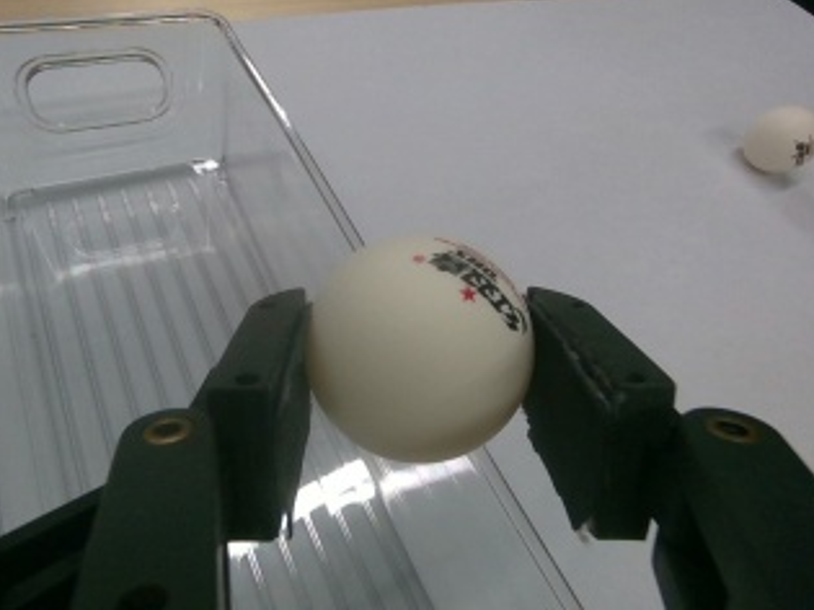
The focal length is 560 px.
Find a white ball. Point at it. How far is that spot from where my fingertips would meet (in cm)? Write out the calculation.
Where the fingertips would meet: at (410, 337), depth ≈ 11.4 cm
White ball: at (781, 138), depth ≈ 33.1 cm
Ahead = object depth − fingertip depth = 33.1 − 11.4 = 21.7 cm
Right of the fingertips ≈ 24.0 cm
Down from the fingertips ≈ -10.4 cm
Total distance = √(ahead² + right² + down²) = √(21.7² + 24.0² + (-10.4)²) = 34.0 cm
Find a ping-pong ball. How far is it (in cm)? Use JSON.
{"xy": [419, 334], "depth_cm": 7.3}
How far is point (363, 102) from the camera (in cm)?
32.1
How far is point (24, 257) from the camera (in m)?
0.222
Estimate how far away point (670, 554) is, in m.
0.066
